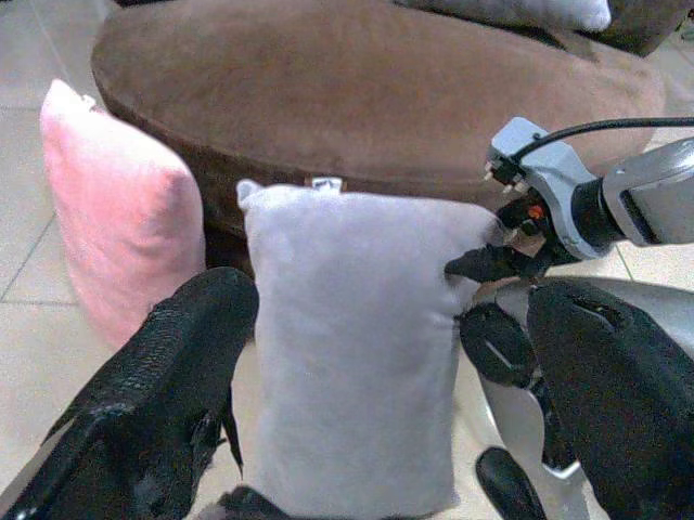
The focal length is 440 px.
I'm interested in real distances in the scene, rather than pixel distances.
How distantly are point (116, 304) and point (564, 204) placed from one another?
0.508 metres

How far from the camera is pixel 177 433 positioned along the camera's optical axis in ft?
0.218

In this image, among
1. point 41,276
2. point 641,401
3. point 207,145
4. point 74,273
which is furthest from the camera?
point 41,276

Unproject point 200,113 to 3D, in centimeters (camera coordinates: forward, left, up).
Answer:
(45.8, 15.7, 15.2)

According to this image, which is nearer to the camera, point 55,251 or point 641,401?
point 641,401

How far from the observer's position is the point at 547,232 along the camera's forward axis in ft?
1.121

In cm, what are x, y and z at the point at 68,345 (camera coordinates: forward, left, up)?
(68.9, 44.3, -13.5)

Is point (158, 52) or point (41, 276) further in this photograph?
point (41, 276)

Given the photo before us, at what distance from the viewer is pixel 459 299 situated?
1.361 ft

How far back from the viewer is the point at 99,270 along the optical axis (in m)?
0.522

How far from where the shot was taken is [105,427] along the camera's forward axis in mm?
56

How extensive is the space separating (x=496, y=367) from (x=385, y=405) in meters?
0.115

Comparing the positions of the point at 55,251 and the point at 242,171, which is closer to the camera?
the point at 242,171

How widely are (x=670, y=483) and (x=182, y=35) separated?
574 mm

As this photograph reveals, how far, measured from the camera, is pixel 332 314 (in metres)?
0.408

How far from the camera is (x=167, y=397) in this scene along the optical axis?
0.063 metres

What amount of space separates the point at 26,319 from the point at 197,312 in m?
0.820

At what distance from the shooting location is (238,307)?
0.088 meters

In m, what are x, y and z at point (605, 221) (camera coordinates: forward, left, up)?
(0.308, -0.178, 0.026)

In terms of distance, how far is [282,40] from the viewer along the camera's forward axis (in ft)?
1.562

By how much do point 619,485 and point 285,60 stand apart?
1.555ft

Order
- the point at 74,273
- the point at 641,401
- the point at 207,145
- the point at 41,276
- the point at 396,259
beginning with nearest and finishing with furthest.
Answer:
the point at 641,401
the point at 396,259
the point at 207,145
the point at 74,273
the point at 41,276

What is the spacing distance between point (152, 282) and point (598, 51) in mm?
646
